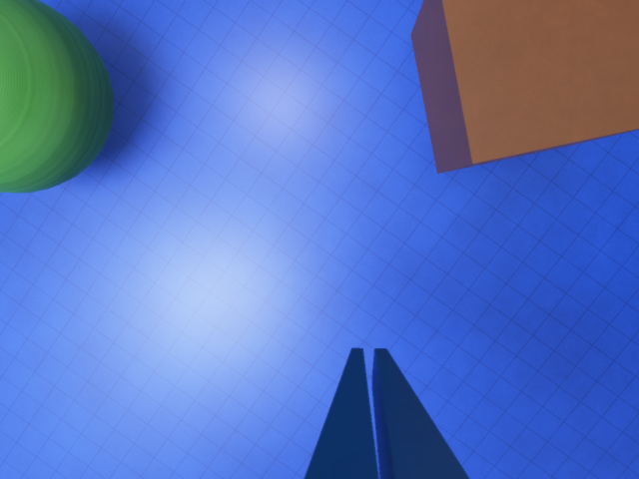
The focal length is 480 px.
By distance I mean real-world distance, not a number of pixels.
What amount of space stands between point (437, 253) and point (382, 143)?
0.05 metres

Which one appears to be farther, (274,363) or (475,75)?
(274,363)

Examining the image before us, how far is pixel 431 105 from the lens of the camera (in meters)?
0.17

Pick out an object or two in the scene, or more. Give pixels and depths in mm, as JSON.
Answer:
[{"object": "ball", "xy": [48, 98], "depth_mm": 145}, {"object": "block", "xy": [525, 75], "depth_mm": 134}]

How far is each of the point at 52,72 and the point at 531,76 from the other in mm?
139

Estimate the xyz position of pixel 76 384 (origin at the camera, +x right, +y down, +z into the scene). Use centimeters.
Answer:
(-10.5, 6.3, 20.8)

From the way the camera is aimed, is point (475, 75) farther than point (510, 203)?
No

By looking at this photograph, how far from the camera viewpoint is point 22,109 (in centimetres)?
14.1

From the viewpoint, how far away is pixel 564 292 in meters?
0.19

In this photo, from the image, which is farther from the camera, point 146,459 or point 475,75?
point 146,459

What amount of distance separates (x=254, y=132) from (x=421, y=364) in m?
0.12

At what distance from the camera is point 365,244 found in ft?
0.64

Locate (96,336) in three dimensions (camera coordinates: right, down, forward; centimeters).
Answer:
(-9.5, 4.1, 20.6)

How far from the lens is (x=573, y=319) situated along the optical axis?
19.3 cm

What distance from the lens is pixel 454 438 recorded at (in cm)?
20.0

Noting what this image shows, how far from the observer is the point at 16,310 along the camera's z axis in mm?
207

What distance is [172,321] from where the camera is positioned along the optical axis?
0.667ft

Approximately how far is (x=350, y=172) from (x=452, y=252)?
52 millimetres
